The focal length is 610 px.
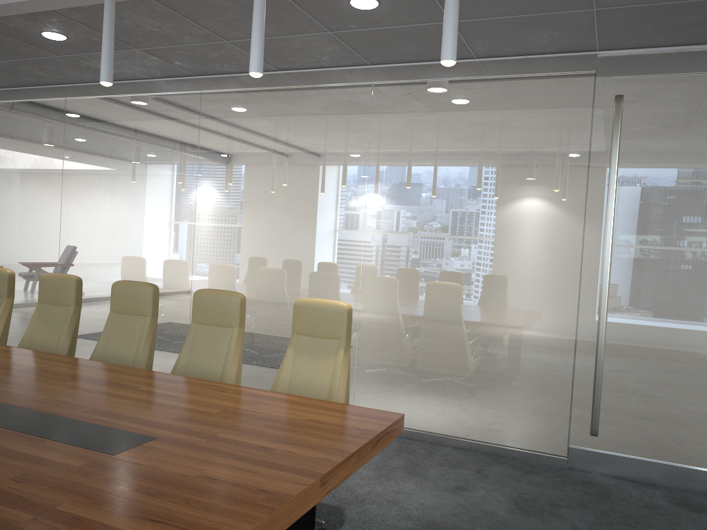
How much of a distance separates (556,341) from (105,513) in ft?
13.6

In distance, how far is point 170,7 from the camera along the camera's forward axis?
4624mm

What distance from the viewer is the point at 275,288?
20.7 ft

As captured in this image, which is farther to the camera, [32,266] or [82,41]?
[32,266]

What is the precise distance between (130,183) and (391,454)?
13.9ft

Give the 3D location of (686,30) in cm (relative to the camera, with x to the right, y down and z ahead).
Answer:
(244, -172, 448)

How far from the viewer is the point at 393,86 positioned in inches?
228

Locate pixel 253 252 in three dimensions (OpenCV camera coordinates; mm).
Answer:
(-1052, -134, 6409)

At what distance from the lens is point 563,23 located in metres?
4.47

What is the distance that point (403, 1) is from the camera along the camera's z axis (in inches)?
168

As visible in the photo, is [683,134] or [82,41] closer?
[683,134]

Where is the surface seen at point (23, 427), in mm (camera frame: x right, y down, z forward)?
(-1478, 729, 2744)

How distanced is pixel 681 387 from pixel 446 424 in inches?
77.6

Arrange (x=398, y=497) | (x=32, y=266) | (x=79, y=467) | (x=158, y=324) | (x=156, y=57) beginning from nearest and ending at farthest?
(x=79, y=467) < (x=398, y=497) < (x=156, y=57) < (x=158, y=324) < (x=32, y=266)

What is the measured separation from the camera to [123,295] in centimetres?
480

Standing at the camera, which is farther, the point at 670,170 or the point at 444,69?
the point at 444,69

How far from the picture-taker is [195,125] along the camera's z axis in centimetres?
668

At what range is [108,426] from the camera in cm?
283

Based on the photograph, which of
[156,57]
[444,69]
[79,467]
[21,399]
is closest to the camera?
[79,467]

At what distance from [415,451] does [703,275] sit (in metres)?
2.77

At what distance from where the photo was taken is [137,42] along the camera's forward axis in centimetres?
555

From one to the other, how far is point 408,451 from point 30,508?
3.84 m

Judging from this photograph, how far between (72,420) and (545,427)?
388 cm
